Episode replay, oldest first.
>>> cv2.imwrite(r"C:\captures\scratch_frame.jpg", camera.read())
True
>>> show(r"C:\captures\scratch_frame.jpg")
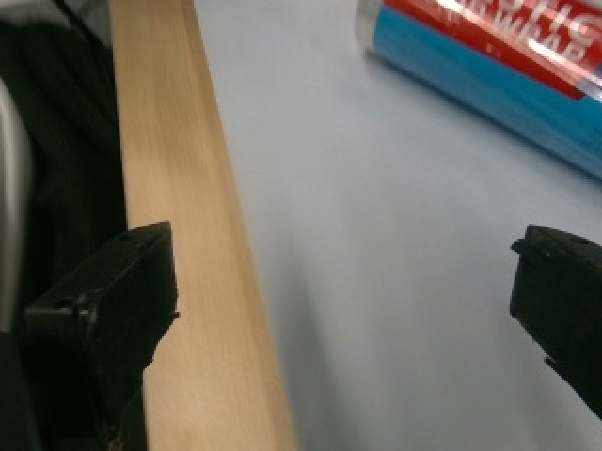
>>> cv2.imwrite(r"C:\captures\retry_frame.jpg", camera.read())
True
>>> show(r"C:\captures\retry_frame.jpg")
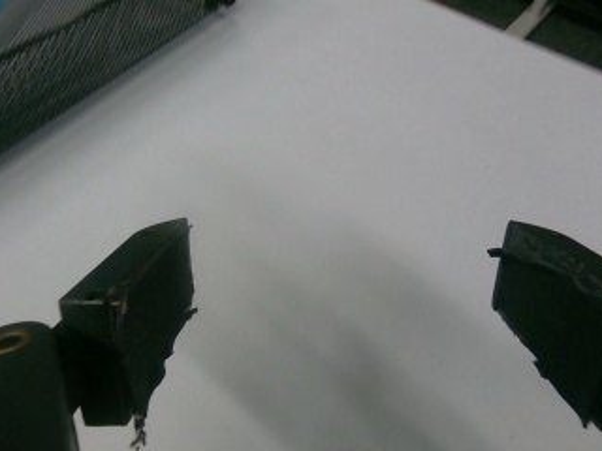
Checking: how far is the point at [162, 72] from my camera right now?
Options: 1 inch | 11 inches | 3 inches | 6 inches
11 inches
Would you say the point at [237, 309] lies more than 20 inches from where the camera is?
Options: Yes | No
No
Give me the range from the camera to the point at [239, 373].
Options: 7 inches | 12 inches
7 inches
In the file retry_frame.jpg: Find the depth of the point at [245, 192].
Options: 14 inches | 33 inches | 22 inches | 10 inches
10 inches
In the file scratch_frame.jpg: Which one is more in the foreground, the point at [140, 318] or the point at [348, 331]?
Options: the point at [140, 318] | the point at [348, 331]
the point at [140, 318]
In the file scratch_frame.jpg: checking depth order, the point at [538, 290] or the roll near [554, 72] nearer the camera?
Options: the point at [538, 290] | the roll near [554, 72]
the point at [538, 290]
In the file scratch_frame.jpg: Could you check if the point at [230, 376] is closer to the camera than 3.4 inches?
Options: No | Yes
No
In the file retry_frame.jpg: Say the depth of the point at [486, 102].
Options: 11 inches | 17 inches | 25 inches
11 inches
